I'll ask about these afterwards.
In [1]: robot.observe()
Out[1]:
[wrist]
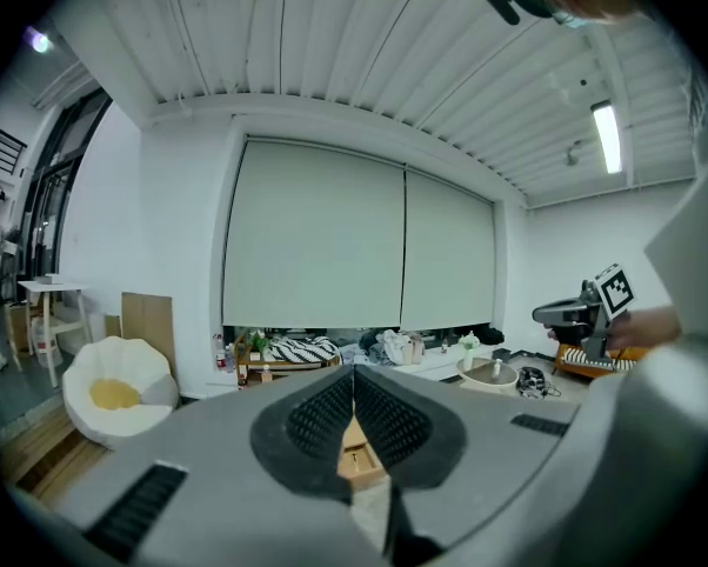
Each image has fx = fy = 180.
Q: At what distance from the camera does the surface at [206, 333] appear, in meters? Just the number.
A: 1.16
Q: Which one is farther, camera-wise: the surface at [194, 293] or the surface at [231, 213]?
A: surface at [231, 213]
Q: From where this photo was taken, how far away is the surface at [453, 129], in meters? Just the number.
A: 1.46
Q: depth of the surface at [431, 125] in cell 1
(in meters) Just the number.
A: 1.47
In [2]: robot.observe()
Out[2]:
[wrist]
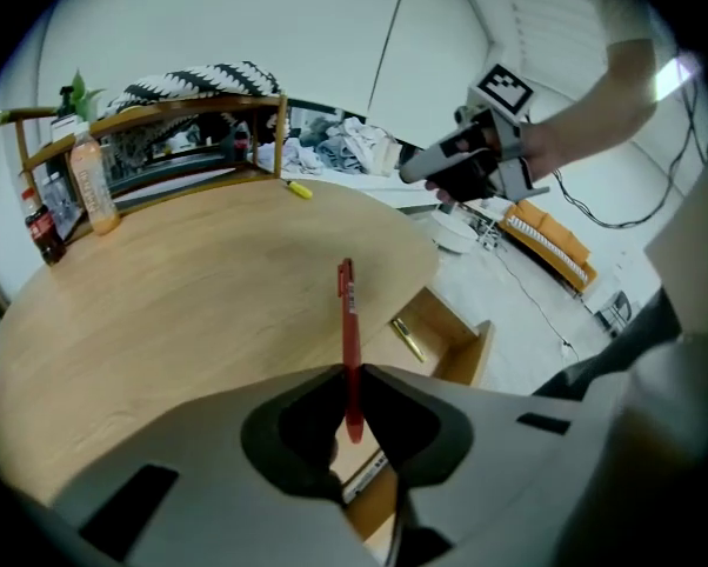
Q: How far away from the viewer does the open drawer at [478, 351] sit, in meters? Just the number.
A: 0.24
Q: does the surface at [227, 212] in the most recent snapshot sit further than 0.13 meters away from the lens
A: Yes.
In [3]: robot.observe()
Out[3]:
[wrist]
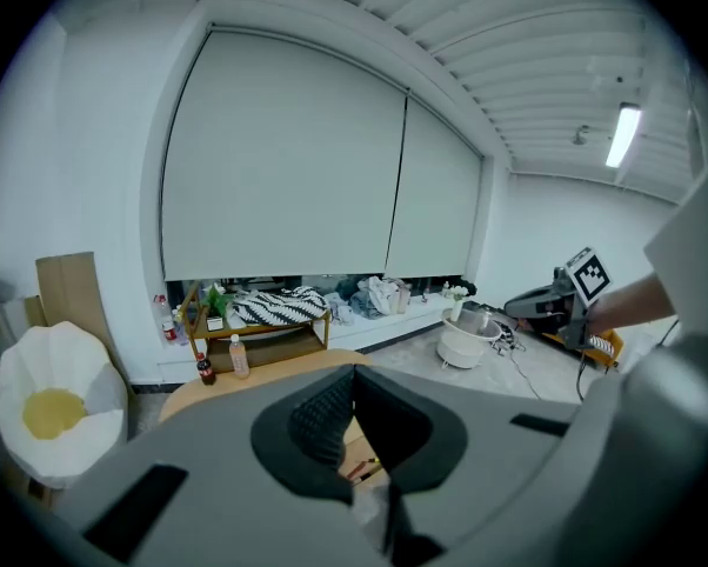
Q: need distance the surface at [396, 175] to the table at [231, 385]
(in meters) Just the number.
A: 1.90
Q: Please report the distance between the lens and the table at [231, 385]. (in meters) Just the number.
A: 0.64
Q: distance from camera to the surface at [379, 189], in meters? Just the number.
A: 1.41
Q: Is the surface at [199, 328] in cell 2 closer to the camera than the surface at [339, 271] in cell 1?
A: Yes.
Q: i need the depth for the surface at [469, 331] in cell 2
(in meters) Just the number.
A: 0.28
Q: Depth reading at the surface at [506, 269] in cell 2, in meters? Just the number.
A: 1.46
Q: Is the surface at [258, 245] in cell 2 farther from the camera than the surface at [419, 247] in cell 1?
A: No.
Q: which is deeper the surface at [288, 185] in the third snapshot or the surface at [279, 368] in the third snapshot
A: surface at [288, 185] in the third snapshot
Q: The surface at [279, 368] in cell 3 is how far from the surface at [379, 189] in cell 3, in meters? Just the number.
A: 1.49
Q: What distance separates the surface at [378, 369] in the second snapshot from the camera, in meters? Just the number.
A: 0.09
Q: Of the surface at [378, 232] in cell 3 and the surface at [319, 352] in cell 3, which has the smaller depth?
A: surface at [319, 352] in cell 3
